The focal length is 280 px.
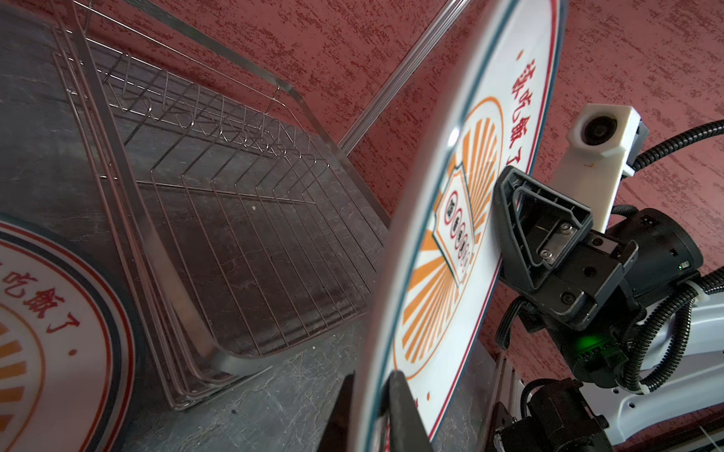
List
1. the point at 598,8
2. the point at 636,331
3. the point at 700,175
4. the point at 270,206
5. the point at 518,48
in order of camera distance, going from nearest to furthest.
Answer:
1. the point at 518,48
2. the point at 636,331
3. the point at 270,206
4. the point at 700,175
5. the point at 598,8

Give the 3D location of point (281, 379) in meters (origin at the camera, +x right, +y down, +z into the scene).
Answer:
(-0.076, 0.136, 0.269)

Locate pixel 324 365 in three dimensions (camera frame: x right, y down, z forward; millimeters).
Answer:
(-40, 144, 312)

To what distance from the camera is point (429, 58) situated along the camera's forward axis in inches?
32.02

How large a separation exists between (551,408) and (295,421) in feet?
1.088

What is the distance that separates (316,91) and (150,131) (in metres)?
0.446

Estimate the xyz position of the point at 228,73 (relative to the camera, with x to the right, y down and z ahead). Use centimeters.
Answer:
(-26.2, -28.2, 56.7)

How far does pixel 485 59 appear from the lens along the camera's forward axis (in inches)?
2.43

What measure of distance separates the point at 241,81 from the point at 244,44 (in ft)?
0.231

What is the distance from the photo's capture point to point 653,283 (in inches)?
8.66

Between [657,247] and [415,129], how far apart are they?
68.6cm

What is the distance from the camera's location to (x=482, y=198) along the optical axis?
0.449ft

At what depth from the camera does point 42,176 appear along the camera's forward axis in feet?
0.803

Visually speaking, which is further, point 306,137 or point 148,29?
point 306,137

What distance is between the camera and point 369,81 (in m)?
0.807

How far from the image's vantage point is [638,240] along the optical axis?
8.79 inches

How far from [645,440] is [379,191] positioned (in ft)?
2.729

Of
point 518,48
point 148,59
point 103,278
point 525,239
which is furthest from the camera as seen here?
point 148,59

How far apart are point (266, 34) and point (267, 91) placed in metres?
0.116

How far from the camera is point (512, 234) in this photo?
0.167 metres

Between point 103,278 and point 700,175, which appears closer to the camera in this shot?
point 103,278

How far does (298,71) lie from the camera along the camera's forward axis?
64.9cm

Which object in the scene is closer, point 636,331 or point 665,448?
point 636,331
